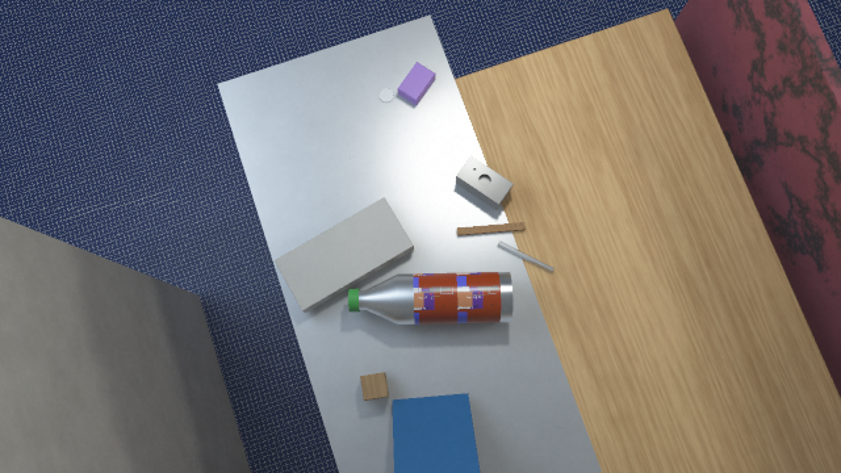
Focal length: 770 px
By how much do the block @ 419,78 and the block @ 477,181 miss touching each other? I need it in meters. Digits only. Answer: 0.110
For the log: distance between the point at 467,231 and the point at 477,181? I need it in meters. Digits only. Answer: 0.070
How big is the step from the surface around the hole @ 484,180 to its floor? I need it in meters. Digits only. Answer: 0.009
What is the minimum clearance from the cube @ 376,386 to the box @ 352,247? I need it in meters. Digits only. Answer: 0.111
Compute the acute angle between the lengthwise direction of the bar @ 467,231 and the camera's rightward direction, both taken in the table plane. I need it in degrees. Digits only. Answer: 5
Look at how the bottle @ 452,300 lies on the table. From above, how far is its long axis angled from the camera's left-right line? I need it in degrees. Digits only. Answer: 1
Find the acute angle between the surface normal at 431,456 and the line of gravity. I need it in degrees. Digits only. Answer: 48
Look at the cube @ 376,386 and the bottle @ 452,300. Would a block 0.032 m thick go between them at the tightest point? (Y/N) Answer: Y
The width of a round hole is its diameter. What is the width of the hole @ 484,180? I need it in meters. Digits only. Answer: 0.017
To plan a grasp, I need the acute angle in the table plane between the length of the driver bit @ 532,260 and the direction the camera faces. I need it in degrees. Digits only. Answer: 61
